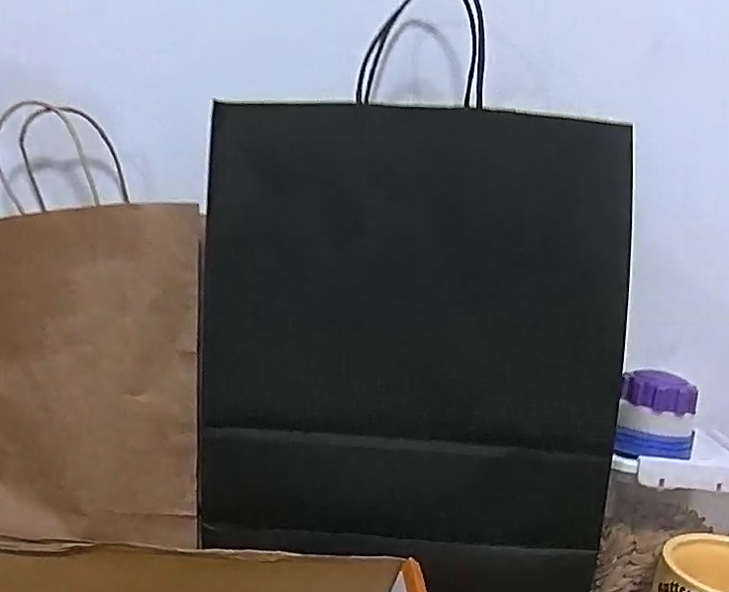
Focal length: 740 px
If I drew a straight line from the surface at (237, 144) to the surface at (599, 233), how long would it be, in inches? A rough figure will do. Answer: ~9 in
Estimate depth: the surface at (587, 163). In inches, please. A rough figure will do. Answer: ~16 in
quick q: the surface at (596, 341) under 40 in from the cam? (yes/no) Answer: Yes
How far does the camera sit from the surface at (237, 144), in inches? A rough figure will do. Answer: ~17 in
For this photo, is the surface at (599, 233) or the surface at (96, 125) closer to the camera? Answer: The surface at (599, 233)
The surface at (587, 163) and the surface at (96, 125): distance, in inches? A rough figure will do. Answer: ~14 in
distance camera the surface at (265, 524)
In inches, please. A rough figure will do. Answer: ~17 in
